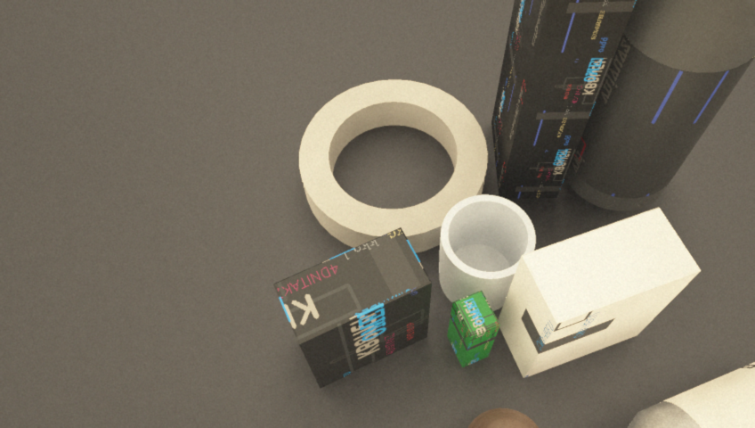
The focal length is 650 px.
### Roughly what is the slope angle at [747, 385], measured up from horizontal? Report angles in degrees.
roughly 41 degrees

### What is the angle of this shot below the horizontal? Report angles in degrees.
roughly 61 degrees

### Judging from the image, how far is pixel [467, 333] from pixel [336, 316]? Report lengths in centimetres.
roughly 6 centimeters

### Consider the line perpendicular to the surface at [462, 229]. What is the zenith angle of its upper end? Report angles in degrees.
roughly 88 degrees

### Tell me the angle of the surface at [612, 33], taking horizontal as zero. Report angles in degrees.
roughly 90 degrees

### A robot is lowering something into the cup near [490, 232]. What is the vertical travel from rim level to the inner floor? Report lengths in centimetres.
roughly 5 centimeters

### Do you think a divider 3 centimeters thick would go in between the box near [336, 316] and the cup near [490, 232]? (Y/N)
N

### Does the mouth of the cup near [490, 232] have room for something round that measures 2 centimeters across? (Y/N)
Y

